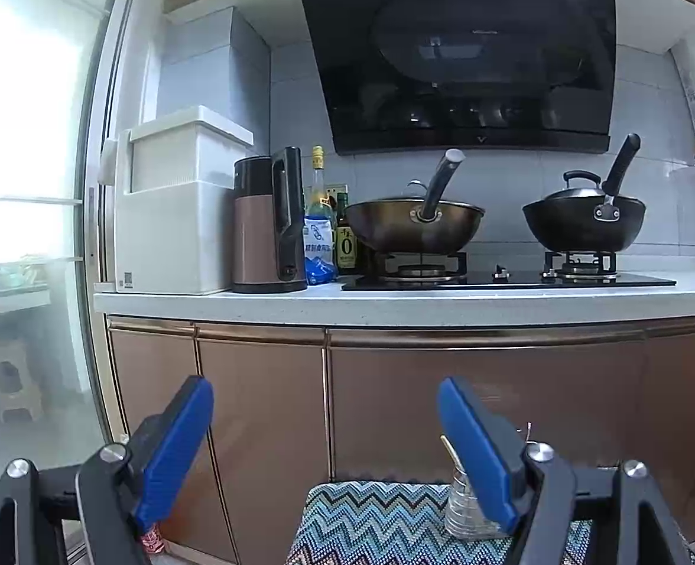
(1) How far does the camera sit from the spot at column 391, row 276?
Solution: 846 millimeters.
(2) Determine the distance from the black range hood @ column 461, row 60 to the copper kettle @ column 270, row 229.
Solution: 597 millimeters.
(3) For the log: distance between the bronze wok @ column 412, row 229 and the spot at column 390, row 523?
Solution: 547 millimeters.
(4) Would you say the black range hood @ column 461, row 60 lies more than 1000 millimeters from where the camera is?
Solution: No.
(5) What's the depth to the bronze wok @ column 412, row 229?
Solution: 726 millimeters.
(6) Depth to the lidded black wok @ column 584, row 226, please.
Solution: 635 millimeters.
